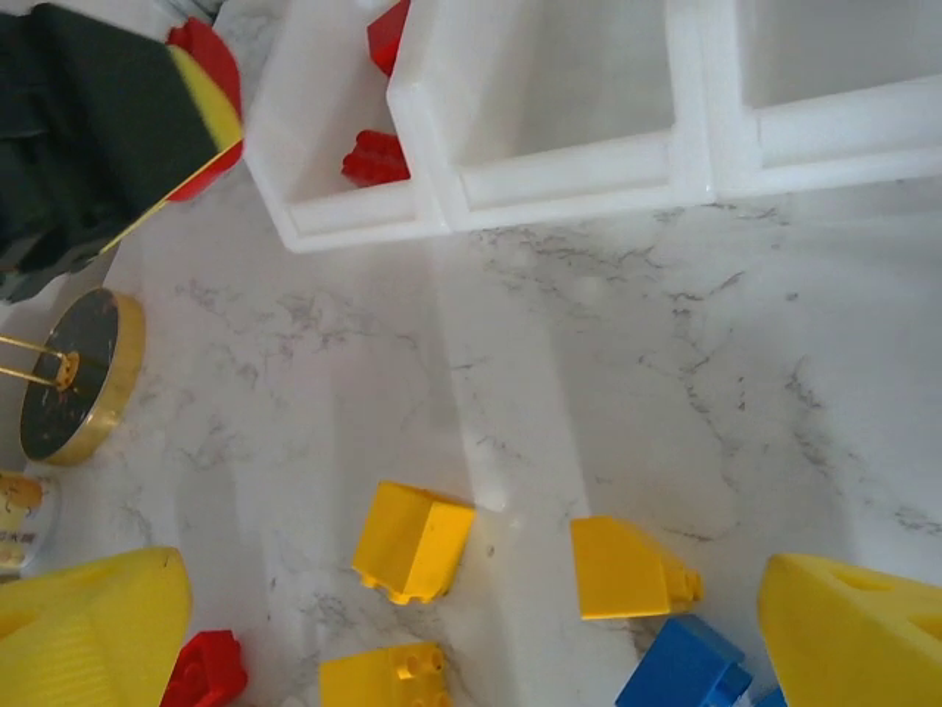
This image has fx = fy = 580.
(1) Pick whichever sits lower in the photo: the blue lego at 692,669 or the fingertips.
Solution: The blue lego at 692,669
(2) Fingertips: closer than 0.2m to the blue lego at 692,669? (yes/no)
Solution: Yes
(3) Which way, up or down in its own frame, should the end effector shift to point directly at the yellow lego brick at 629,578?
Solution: Down
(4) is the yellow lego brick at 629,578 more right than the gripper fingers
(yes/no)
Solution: Yes
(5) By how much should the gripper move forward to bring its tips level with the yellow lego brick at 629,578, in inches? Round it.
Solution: 3in
